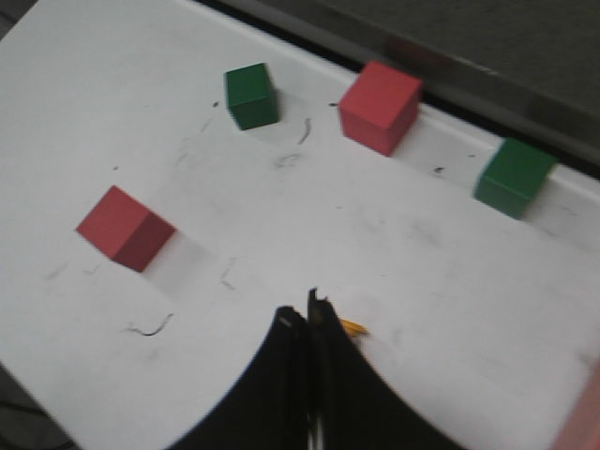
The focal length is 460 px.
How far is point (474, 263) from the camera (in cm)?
43.5
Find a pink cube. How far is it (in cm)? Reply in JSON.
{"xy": [378, 107], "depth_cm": 44.5}
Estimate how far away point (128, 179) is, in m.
0.555
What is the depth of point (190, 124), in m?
0.564
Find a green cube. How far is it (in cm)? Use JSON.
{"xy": [516, 173], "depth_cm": 40.5}
